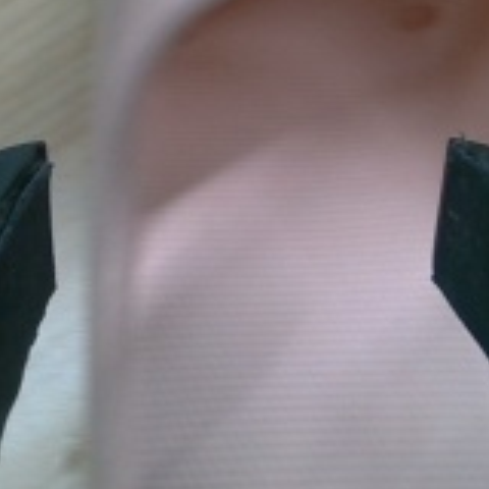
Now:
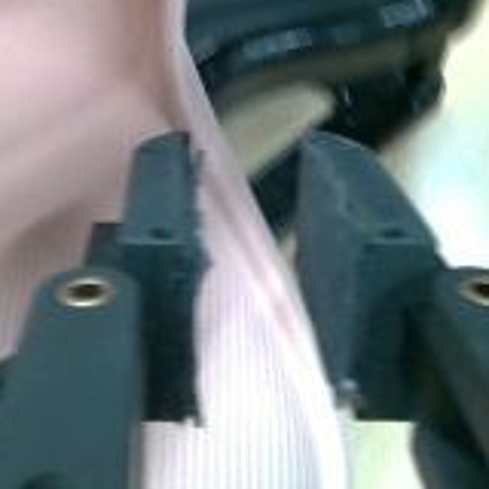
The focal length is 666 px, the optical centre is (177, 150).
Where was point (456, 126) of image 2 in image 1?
out of view
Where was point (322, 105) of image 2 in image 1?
out of view
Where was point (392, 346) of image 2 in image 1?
on the gripper
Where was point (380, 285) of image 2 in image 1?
on the gripper
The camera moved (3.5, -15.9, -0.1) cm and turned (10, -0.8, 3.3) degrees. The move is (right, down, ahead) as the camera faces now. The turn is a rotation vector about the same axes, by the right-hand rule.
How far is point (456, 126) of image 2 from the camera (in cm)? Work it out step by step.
Same point in image 1: out of view, so can't triangulate
Depth by eye ≈ 31.1 cm
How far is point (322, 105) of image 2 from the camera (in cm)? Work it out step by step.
Same point in image 1: out of view, so can't triangulate
Depth by eye ≈ 32.5 cm
